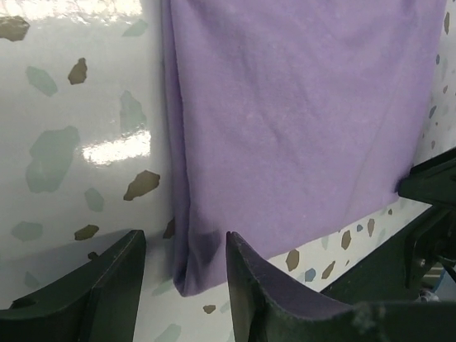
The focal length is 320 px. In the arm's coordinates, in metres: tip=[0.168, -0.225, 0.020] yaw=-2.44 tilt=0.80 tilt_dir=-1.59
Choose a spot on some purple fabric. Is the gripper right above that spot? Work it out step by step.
Purple fabric: pixel (298, 83)
Going straight down, the gripper lands at: (171, 229)
Gap right in the picture ≈ 0.067 m
Gap up in the picture ≈ 0.069 m
Picture right, in the arm's axes = (cos(yaw), sin(yaw)) = (cos(-2.44), sin(-2.44)) = (-0.764, -0.645)
Picture up, in the arm's axes = (-sin(yaw), cos(yaw)) = (0.645, -0.764)
Move = gap right × picture right + gap up × picture up = 0.067 × (-0.764, -0.645) + 0.069 × (0.645, -0.764) = (-0.007, -0.096) m
Target = tip + move = (0.168, -0.225) + (-0.007, -0.096) = (0.161, -0.321) m
Distance to move = √((-0.007)² + (-0.096)²) = 0.096 m
Lined up (within 0.02 m)? 0.096 ≥ 0.02, so no
